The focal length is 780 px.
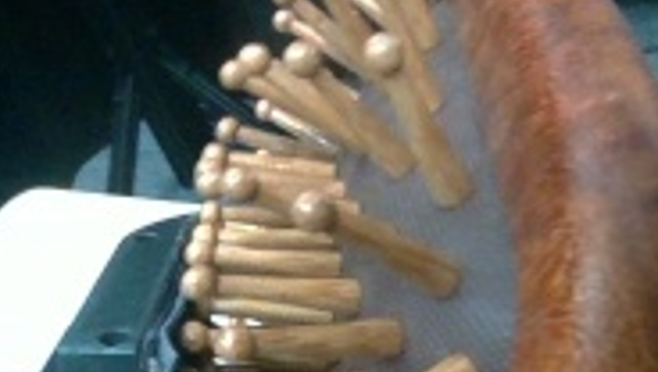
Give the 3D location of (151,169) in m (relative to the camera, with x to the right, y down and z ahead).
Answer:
(-0.374, -0.032, 1.629)

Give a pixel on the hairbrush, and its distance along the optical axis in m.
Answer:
(534,277), 0.060 m

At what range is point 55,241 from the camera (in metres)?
0.516

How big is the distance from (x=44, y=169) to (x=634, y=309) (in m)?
1.414

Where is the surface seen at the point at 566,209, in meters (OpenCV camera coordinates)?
(0.018, 0.002, 0.059)

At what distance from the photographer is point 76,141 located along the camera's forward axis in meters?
1.431

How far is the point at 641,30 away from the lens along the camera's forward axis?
162.8cm

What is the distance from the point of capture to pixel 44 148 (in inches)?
53.65

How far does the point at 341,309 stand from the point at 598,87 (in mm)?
41

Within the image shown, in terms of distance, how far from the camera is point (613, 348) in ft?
0.180

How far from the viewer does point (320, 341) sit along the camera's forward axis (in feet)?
0.280

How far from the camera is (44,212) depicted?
0.551 metres

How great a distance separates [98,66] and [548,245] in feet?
4.888

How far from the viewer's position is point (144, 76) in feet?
4.725
